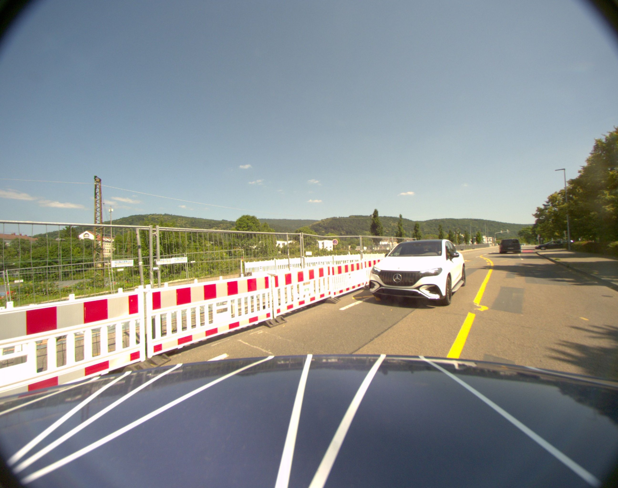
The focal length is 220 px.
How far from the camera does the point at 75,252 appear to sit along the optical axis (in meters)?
64.4

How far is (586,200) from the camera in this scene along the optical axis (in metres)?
18.2

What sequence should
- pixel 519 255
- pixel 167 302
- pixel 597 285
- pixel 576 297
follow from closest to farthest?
pixel 167 302
pixel 576 297
pixel 597 285
pixel 519 255

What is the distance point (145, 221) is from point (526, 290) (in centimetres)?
2192

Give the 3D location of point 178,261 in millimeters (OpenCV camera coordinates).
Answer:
(-11022, 1275, 18160)

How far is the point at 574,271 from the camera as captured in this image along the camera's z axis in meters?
10.8

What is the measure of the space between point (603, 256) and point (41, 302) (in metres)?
38.0

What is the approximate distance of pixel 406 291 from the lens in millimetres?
5240

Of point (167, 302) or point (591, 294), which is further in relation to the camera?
point (591, 294)

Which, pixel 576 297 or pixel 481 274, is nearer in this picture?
pixel 576 297

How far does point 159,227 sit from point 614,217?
34.0 m

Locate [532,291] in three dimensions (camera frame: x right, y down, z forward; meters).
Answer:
(7.12, 1.45, 6.95)

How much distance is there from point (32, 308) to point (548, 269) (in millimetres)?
28631

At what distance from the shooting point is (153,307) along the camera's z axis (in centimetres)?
298

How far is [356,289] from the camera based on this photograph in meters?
7.37

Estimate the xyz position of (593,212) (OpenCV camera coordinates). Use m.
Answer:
(24.50, -2.96, 18.74)

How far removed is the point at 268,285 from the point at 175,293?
9.76 m

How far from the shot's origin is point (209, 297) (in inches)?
142

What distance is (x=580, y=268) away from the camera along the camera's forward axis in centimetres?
1103

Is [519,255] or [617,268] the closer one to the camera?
[617,268]

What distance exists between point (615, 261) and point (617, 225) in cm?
685

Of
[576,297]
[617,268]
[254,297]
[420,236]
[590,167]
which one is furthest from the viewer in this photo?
[420,236]

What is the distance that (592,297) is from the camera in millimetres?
6146
